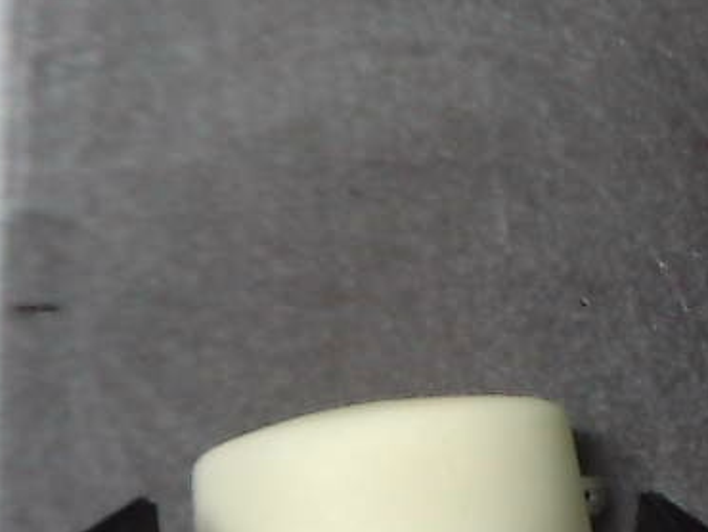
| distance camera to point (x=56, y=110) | 187 millimetres |
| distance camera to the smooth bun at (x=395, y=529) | 118 millimetres |
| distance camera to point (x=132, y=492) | 159 millimetres |
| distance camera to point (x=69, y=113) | 187 millimetres |
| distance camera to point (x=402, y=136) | 180 millimetres |
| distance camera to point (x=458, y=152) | 178 millimetres |
